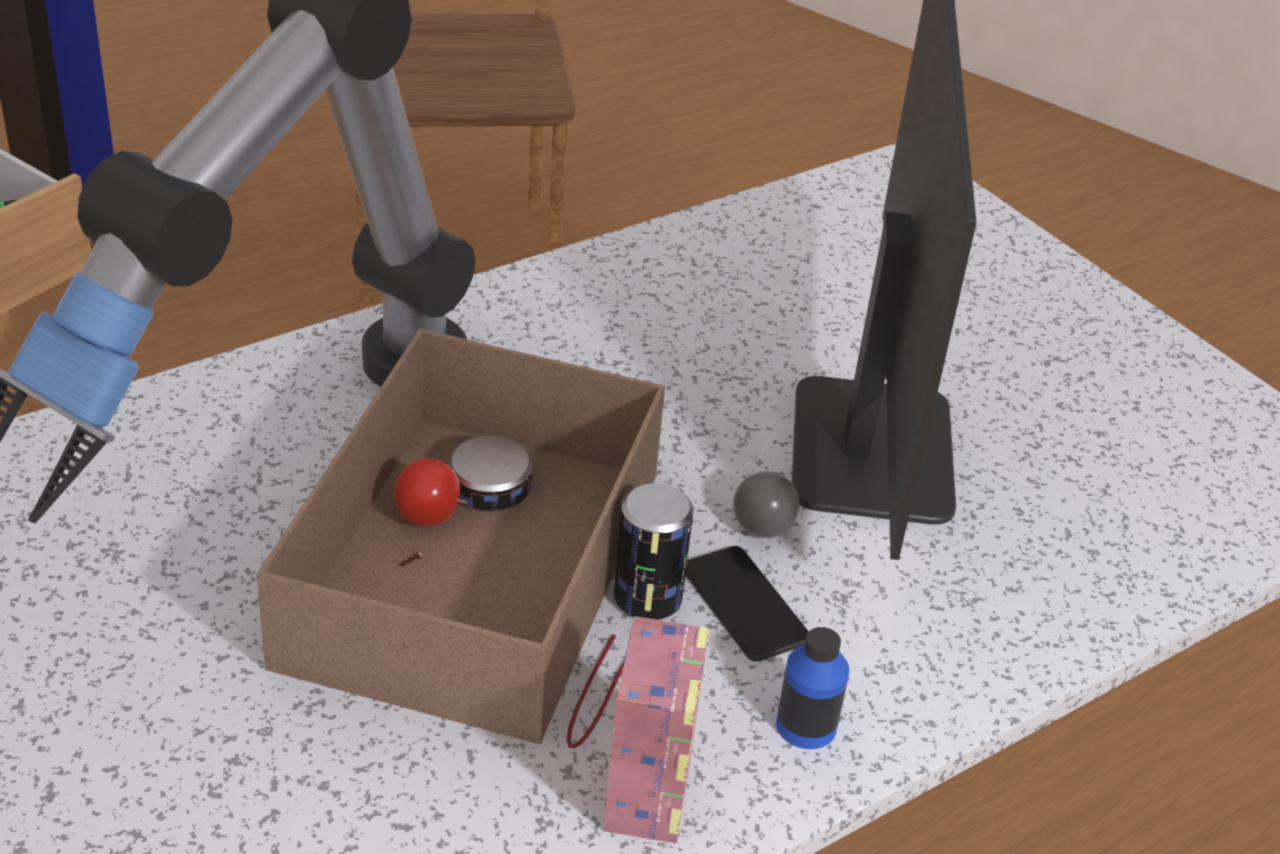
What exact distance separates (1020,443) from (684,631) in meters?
0.631

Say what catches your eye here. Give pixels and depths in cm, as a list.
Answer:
- can (492, 473): 174.8 cm

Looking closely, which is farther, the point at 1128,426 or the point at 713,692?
the point at 1128,426

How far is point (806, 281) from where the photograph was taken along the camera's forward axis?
6.952 feet

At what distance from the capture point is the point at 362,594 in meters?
1.654

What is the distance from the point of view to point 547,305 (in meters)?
2.041

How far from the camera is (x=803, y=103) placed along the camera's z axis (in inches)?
172.97

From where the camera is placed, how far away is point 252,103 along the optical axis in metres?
1.515

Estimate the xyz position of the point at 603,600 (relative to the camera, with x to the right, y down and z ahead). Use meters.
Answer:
(-0.035, 0.166, 1.676)

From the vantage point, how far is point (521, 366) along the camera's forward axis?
177.5 centimetres

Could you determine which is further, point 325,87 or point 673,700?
point 325,87

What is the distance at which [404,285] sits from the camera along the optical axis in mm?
1809

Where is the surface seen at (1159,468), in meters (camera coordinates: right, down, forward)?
(0.560, 0.045, 1.892)

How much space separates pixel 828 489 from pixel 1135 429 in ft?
1.254

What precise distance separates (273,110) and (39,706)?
55.6 centimetres

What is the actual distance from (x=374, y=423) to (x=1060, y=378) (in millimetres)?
799

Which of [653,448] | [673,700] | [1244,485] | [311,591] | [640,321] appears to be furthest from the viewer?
[640,321]

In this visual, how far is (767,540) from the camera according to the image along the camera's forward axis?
1758 mm
